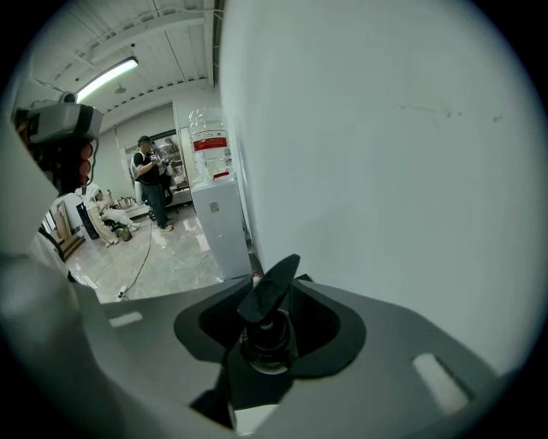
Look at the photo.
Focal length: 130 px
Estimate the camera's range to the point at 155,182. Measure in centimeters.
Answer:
~181.9cm
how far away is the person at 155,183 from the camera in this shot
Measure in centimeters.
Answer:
~182.0cm
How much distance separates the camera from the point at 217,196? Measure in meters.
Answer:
~0.762m
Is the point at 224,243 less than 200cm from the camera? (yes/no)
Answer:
Yes
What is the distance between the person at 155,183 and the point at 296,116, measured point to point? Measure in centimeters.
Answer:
~276.9cm
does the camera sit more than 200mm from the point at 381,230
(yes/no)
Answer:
No
